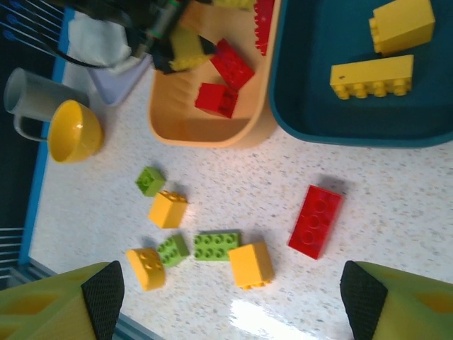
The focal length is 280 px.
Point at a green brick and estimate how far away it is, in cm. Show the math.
Location: (213, 247)
Endpoints: (217, 234), (217, 260)
Apparent size = 260 − 234 = 26 px
Physical size ≈ 3.0 cm
Distance from the camera = focal length × physical size / apparent size = 280 × 3.0 / 26 = 32.3 cm
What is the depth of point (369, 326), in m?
0.076
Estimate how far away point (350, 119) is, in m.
0.271
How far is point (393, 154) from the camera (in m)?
0.251
